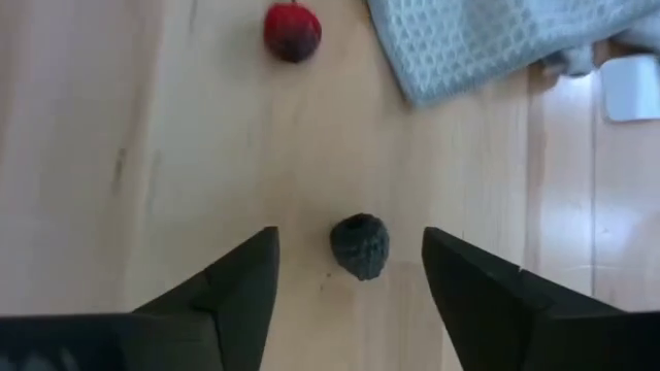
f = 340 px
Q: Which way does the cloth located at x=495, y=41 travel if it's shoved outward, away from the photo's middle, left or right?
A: right
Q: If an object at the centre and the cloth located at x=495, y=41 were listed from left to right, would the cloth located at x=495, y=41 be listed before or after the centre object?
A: after
